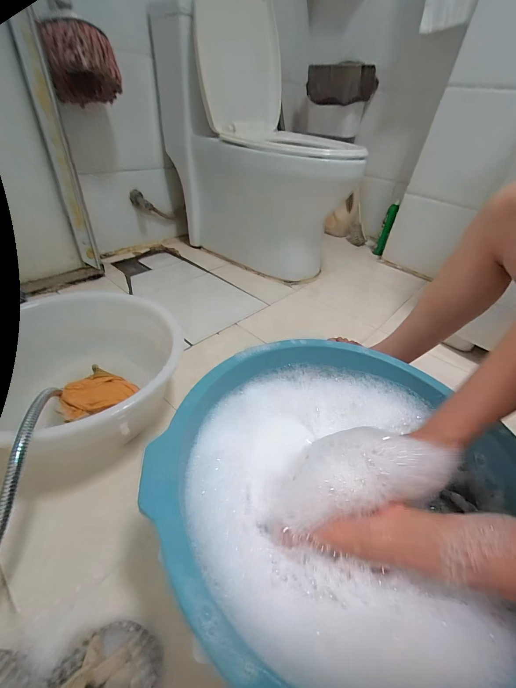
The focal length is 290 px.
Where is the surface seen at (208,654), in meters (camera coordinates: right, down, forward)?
(-0.032, 0.204, 0.189)

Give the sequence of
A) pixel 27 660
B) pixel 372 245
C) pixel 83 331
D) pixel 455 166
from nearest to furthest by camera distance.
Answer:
pixel 27 660
pixel 83 331
pixel 455 166
pixel 372 245

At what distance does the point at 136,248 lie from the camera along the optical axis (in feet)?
3.517

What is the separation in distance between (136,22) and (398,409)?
3.606 feet

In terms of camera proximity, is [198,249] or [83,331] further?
[198,249]

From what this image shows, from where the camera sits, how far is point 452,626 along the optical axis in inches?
8.50

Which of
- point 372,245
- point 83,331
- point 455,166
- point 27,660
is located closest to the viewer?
point 27,660

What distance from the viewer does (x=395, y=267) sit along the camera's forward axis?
1176 mm

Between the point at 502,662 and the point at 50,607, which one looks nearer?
the point at 502,662

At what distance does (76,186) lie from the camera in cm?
76.1

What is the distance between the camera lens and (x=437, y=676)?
0.196m

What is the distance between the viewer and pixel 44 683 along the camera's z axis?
27.8 cm

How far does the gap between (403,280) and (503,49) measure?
2.933ft

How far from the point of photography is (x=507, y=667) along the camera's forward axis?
195mm

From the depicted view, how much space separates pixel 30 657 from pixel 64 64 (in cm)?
100.2

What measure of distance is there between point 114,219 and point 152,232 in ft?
0.444

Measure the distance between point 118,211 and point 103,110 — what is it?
0.284m

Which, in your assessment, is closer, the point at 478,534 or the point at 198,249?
the point at 478,534

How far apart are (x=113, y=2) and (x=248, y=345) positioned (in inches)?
35.60

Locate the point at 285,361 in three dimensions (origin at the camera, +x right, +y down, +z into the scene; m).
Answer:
(0.043, 0.028, 0.457)

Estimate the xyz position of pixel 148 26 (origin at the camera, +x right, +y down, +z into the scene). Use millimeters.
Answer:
(-278, -806, 728)

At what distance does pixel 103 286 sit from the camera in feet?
2.916

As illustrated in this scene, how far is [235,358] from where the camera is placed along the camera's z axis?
1.349 ft
